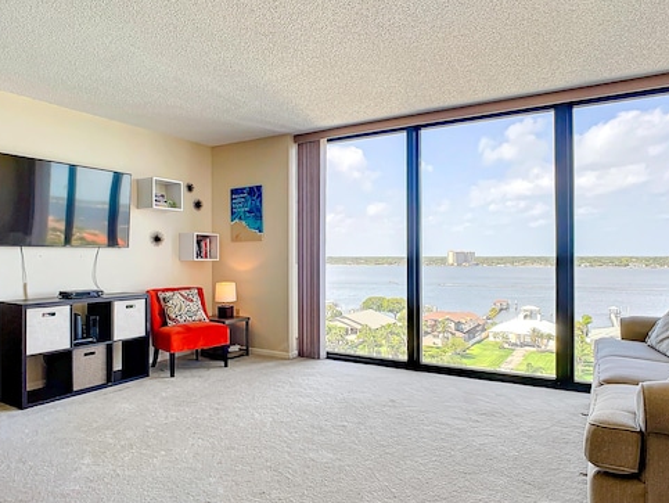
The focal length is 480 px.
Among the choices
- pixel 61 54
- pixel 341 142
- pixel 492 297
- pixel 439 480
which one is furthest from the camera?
pixel 341 142

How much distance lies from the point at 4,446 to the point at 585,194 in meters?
4.62

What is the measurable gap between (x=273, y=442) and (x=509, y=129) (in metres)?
3.45

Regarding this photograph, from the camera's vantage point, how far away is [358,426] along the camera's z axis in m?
3.18

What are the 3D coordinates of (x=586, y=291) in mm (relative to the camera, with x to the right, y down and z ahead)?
(2137, 345, 4216)

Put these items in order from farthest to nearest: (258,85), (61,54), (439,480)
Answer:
(258,85) → (61,54) → (439,480)

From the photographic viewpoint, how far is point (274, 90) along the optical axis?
3.95 meters

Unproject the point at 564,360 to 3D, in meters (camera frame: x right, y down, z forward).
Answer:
(1.95, 0.93, 4.20)

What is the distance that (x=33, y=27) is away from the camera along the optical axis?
2.76m

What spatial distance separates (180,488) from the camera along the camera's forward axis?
227 centimetres

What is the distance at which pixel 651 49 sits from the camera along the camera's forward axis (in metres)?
3.30

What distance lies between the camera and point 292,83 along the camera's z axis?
380 centimetres

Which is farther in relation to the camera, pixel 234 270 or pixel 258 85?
pixel 234 270

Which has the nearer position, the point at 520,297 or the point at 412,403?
the point at 412,403

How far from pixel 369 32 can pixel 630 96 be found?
242 cm

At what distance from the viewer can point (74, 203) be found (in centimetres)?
428

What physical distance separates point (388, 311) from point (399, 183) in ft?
4.36

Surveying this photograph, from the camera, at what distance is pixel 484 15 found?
2.79 metres

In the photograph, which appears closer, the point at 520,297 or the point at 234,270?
the point at 520,297

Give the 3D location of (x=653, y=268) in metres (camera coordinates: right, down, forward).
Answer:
(2.54, 0.14, 3.99)

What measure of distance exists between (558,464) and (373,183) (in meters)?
3.31

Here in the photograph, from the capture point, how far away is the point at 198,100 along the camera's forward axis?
13.6 ft

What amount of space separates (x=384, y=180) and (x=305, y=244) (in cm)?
109
